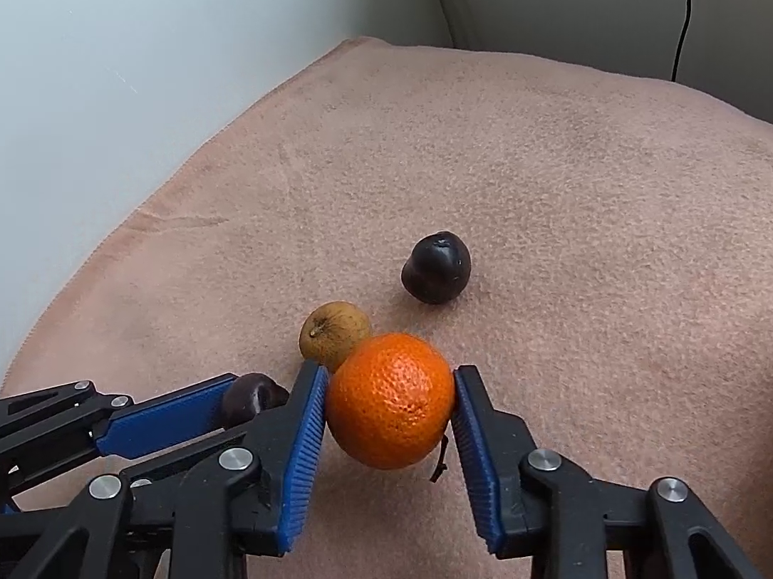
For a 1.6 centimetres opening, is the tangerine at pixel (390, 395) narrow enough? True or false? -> False
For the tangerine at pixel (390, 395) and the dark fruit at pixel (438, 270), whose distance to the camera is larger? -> dark fruit
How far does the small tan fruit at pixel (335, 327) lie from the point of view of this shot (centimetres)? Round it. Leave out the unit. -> 16
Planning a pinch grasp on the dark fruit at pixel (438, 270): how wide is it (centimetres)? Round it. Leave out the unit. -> 2
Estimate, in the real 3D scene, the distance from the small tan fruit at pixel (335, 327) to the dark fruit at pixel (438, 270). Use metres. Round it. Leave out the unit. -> 0.04
